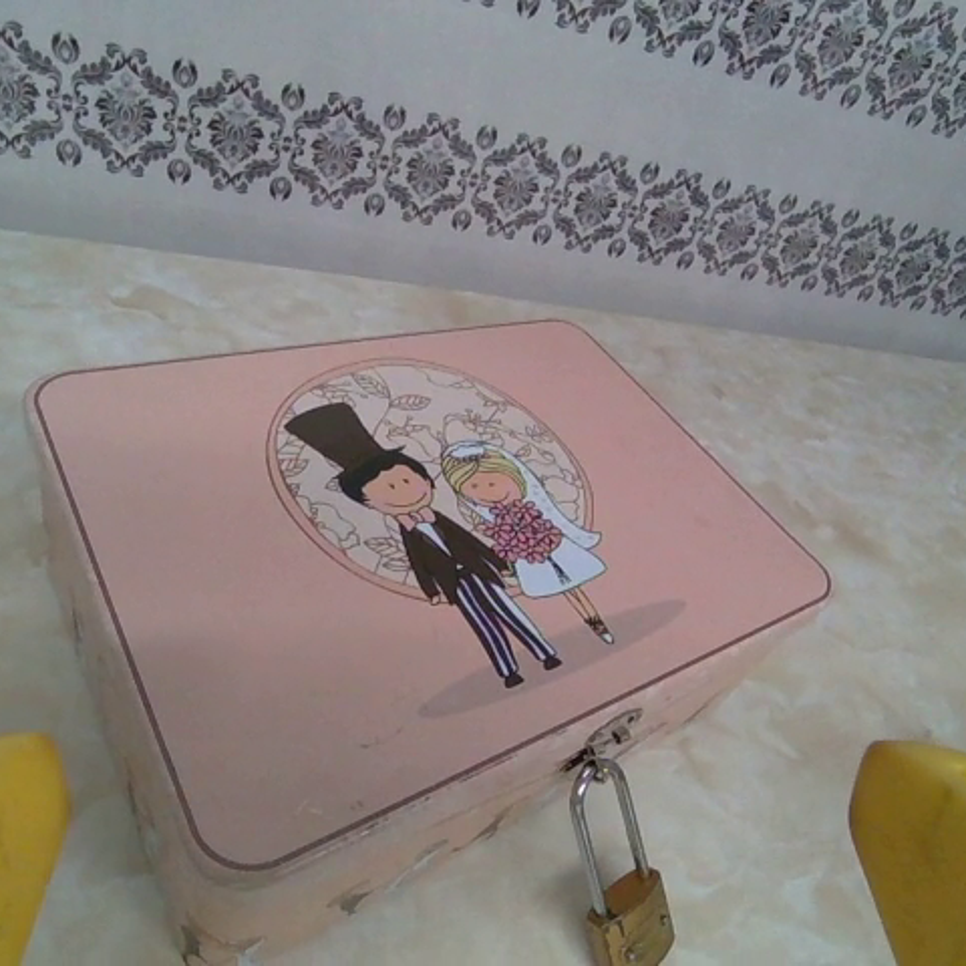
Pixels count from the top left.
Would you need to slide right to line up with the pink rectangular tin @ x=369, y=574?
nope
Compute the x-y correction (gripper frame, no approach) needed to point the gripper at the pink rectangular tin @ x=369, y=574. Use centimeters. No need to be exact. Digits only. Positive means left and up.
[3, -6]
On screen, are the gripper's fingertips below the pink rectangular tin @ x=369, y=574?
yep
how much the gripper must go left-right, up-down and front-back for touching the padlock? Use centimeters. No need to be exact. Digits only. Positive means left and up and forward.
[-5, -16, 9]
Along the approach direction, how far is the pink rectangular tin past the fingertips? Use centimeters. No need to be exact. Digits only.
13
